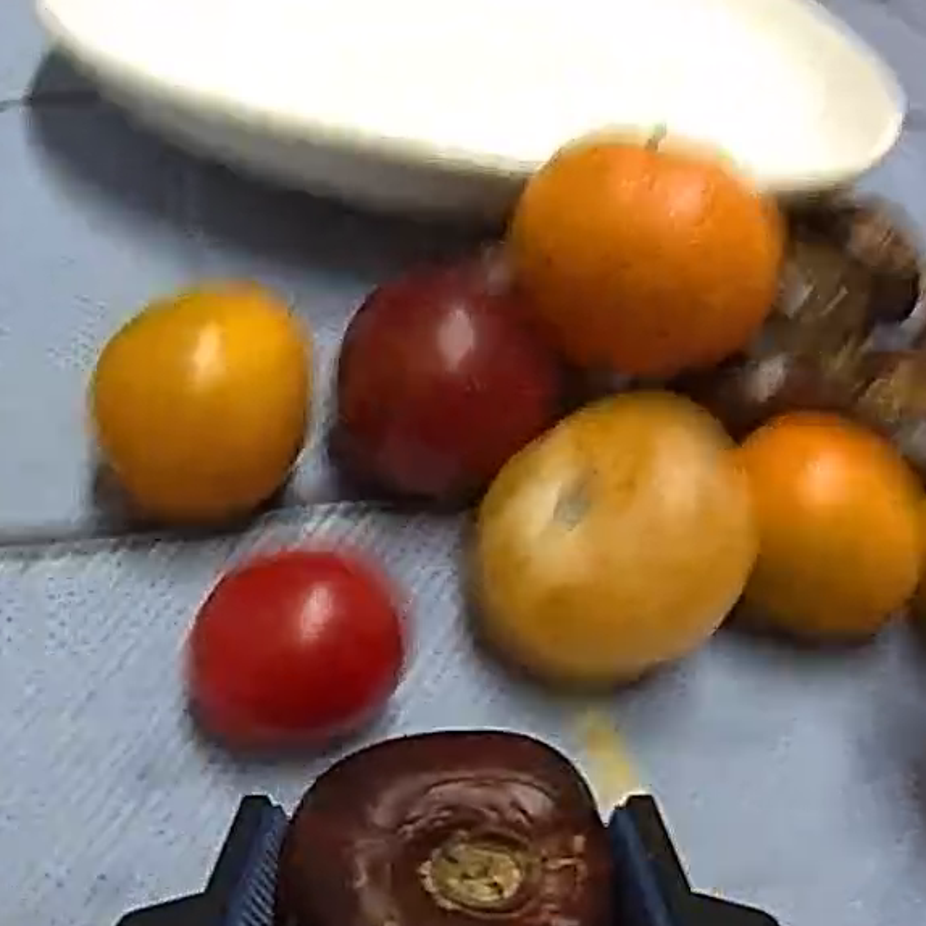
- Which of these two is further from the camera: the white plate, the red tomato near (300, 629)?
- The white plate is more distant.
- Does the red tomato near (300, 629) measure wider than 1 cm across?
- yes
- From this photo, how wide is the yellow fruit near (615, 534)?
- I'd estimate 4.5 cm.
